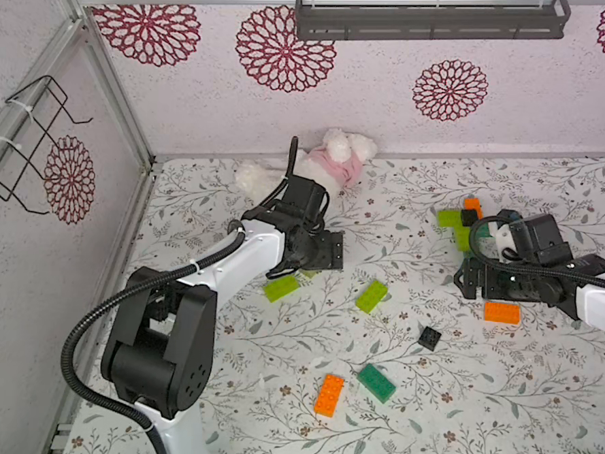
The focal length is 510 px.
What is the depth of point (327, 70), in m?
1.103
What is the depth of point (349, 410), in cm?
85.7
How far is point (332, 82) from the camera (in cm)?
112.3
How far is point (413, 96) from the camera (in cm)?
116.3
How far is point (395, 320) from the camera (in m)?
0.965
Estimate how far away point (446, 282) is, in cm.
102.0
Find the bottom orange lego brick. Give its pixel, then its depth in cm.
(326, 400), 85.6 cm
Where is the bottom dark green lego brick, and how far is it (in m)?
(375, 381), 0.877 m
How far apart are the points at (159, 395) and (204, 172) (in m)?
0.783
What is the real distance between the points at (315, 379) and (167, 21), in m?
0.743
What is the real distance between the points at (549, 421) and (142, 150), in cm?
105.6
